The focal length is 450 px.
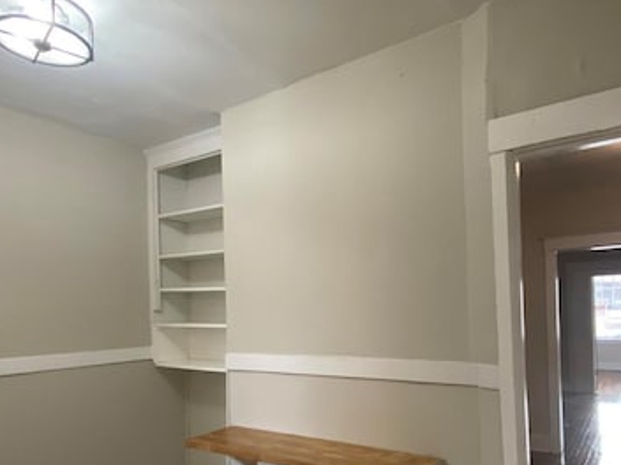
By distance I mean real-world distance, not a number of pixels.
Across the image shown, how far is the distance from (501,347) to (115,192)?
8.24ft

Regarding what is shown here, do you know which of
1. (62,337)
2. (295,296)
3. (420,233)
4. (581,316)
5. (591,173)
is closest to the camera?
(420,233)

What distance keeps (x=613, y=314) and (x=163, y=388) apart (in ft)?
32.7

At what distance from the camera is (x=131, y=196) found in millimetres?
3090

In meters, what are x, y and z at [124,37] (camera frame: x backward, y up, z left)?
(-1.97, 0.73, 0.71)

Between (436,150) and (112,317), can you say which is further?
(112,317)

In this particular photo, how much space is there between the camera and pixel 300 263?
2111 mm

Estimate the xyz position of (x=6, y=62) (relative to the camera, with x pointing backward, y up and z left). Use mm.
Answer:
(-2188, 687, 1276)

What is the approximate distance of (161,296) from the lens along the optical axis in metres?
3.04

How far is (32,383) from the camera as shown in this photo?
245 cm

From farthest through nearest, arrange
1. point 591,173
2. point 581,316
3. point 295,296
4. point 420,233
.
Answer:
point 581,316
point 591,173
point 295,296
point 420,233

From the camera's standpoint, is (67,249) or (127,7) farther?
(67,249)

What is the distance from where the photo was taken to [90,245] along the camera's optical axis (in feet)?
9.29

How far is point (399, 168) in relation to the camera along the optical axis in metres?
1.84

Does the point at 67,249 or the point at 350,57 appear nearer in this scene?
the point at 350,57

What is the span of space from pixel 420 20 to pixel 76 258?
2233 mm

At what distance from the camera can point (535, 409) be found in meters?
3.92

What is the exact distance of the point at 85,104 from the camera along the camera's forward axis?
8.46 feet

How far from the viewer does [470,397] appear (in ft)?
5.00

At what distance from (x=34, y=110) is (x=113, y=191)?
57 centimetres

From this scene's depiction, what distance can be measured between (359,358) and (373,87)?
115 centimetres

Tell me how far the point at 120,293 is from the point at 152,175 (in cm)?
81

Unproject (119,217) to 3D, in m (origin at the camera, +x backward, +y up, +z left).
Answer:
(-3.00, 0.05, 1.18)
